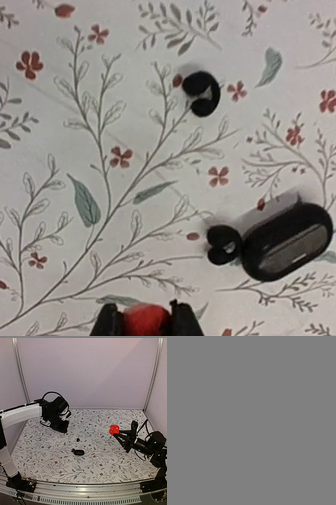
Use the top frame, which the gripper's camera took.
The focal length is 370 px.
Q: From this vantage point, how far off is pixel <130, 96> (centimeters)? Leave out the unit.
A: 21.9
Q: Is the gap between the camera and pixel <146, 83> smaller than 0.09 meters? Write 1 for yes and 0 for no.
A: 0
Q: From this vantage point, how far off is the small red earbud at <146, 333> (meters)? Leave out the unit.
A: 0.081
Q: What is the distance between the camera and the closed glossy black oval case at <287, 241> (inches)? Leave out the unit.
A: 8.9
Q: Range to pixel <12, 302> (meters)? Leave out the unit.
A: 0.229
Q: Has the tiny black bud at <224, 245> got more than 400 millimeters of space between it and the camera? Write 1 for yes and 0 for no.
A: 0
